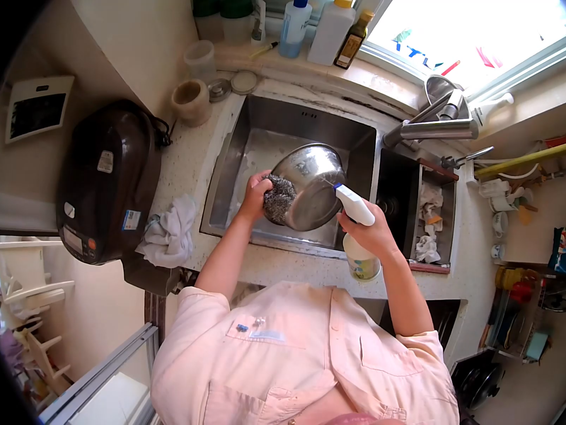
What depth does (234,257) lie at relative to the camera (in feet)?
1.389

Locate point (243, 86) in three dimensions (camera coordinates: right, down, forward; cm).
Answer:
(-12.0, -35.5, 53.7)

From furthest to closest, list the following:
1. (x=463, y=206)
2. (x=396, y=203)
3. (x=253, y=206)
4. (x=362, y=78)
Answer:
(x=396, y=203), (x=463, y=206), (x=362, y=78), (x=253, y=206)

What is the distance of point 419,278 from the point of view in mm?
565

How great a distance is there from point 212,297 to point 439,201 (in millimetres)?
761

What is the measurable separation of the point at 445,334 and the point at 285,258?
84.7 cm

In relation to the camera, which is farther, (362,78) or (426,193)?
(426,193)

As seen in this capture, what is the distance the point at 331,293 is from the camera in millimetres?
394

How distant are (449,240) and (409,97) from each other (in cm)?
51.9

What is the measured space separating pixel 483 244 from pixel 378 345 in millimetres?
798

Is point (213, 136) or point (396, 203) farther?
point (396, 203)

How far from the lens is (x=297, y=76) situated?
564 mm

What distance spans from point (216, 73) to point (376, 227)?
2.057ft

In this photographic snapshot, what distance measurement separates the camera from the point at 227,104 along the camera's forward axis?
0.557 meters

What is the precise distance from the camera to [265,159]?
787 mm

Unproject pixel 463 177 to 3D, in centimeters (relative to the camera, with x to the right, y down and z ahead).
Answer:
(69.1, -14.1, 61.5)

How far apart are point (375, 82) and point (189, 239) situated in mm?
689

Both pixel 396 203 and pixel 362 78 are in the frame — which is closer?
pixel 362 78

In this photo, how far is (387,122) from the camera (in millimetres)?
601

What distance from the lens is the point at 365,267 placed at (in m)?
0.402

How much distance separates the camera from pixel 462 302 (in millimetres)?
629

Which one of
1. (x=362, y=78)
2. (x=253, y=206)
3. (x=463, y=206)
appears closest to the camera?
(x=253, y=206)

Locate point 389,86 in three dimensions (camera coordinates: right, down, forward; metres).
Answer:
(0.326, -0.406, 0.542)
